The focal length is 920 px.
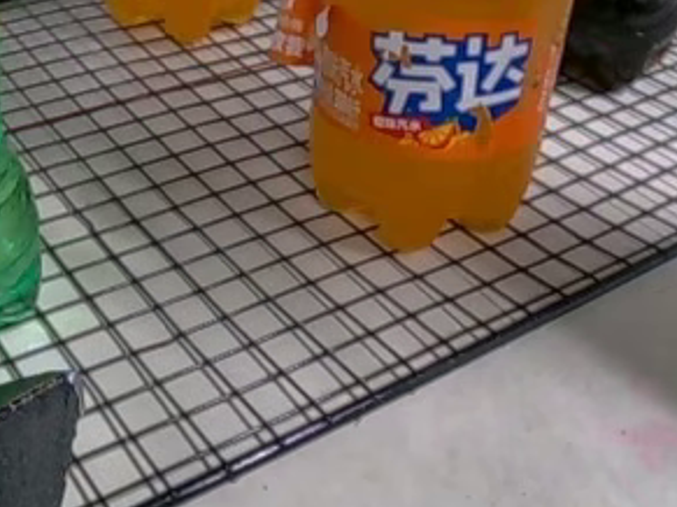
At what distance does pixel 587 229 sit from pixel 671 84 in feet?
0.356

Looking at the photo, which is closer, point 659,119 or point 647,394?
point 647,394

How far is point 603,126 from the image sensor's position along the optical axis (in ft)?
1.055

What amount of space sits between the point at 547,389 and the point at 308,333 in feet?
0.195

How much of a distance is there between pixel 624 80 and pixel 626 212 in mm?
81

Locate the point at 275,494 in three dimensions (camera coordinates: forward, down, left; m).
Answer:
(0.186, 0.050, 0.013)

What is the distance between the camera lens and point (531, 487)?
192 millimetres

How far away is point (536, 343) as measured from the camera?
9.02 inches

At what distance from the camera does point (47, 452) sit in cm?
9.3

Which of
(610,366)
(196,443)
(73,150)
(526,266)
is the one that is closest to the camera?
(196,443)

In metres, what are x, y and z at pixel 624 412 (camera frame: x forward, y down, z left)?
(0.211, 0.037, -0.066)

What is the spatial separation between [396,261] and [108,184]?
0.091 metres

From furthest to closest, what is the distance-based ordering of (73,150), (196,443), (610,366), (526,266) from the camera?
(73,150), (526,266), (610,366), (196,443)

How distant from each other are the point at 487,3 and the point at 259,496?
0.120 m

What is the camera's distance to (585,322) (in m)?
0.237

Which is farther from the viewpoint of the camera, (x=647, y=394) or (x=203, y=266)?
(x=203, y=266)

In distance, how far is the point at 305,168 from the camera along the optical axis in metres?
0.291

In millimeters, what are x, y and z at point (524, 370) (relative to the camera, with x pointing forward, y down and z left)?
(221, 29, -45)

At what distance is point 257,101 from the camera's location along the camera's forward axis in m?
0.323

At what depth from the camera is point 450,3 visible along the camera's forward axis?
0.212m

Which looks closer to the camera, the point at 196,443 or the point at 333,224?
the point at 196,443

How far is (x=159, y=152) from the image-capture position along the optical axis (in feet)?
0.962
